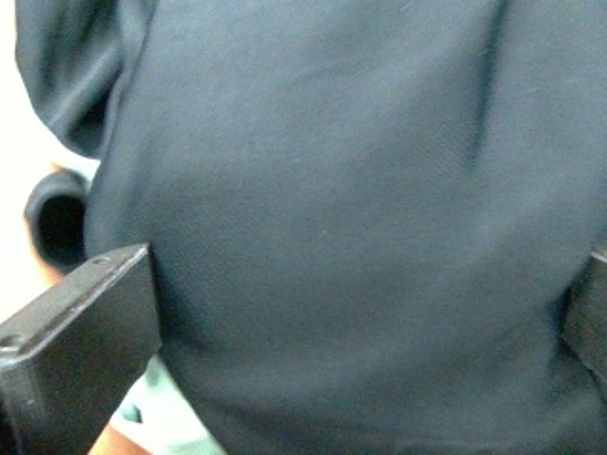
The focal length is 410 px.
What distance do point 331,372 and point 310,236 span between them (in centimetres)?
2.8

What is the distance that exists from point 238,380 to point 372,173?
5.2cm

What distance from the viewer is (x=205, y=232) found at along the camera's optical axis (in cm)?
8.7

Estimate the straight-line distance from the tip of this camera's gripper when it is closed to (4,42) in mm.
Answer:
239

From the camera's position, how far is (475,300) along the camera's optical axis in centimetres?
7.9

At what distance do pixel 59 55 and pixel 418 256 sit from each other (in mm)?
133

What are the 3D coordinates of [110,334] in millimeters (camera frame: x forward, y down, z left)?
(76, 19, 35)

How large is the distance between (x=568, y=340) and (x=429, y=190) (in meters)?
0.044

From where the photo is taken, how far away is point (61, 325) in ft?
0.210

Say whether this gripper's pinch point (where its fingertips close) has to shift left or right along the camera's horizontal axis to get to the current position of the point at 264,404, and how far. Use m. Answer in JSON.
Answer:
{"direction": "left", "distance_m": 0.024}

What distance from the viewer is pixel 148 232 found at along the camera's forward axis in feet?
0.304

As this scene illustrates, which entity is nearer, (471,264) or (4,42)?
(471,264)

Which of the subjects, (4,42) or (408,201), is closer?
(408,201)

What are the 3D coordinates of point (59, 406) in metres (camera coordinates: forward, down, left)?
(0.063, 0.027, 0.037)

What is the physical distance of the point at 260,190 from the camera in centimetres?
8.2

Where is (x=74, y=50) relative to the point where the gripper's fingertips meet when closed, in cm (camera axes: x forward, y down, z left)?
(2.7, -6.6, 9.1)

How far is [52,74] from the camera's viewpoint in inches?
5.47

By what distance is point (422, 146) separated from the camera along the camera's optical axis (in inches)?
3.19

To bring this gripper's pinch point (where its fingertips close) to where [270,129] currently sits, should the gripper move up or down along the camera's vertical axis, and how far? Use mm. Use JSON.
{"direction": "up", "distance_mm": 27}

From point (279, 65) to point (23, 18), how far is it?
0.096m

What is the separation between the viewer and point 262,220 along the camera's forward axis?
82 millimetres

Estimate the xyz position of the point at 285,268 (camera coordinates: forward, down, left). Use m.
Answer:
(0.082, 0.008, 0.003)

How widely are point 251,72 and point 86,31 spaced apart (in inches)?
3.39

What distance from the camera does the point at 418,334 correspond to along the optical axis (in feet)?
0.265
